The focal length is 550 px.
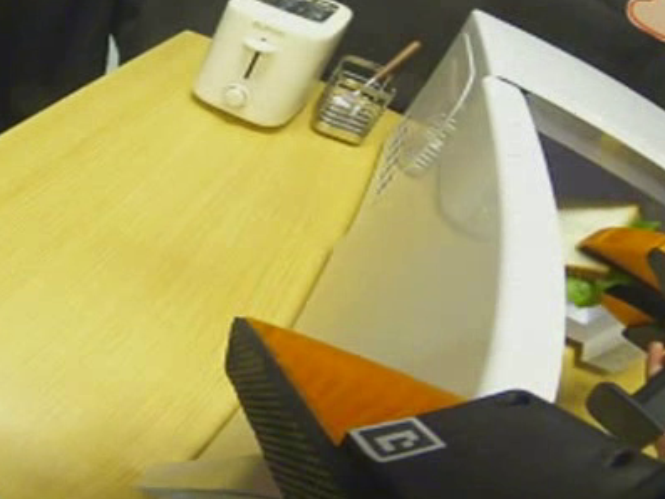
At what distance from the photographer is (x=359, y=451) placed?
9.2 cm

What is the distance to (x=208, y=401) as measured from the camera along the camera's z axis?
34.2cm

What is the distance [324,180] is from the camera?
0.57 metres

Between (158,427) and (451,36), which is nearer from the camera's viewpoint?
(158,427)

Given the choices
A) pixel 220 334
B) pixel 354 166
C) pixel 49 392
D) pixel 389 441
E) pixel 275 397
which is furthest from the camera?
pixel 354 166

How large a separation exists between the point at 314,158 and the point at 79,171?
267 millimetres

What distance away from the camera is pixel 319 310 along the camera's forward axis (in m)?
0.40

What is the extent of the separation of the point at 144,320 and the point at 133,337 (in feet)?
0.06

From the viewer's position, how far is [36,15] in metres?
0.53

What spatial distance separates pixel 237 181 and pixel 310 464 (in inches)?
17.09

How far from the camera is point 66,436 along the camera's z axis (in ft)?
0.91

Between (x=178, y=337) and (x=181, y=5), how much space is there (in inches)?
22.76

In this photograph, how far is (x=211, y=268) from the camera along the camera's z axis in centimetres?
41.9

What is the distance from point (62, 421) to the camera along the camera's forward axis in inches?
11.10

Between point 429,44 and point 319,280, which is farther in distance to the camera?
point 429,44

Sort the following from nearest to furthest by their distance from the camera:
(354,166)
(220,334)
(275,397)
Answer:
(275,397), (220,334), (354,166)

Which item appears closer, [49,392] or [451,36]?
[49,392]

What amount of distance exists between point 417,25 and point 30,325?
2.074 feet

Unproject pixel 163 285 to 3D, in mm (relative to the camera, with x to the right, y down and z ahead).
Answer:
(-124, 32, 386)

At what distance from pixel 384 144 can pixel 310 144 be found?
0.11 m

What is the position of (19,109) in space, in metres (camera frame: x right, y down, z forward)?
(-0.419, -0.212, 0.609)

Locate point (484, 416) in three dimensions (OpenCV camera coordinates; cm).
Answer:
(3.4, 3.8, 10.2)

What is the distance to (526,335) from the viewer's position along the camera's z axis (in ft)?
0.53
